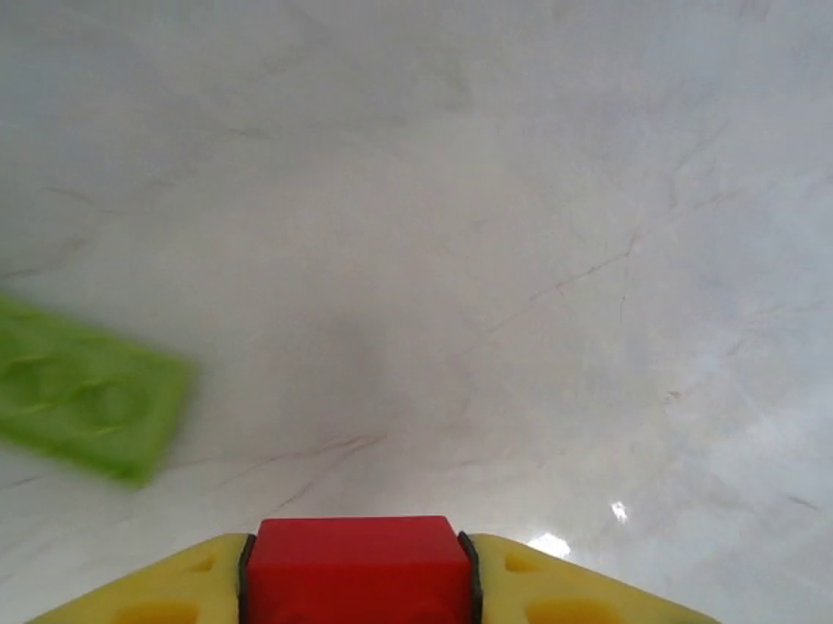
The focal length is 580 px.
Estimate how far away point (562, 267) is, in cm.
14.9
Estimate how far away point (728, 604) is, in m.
0.150
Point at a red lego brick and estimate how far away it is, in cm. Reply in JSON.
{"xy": [358, 601], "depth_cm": 7.4}
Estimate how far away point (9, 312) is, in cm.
13.0
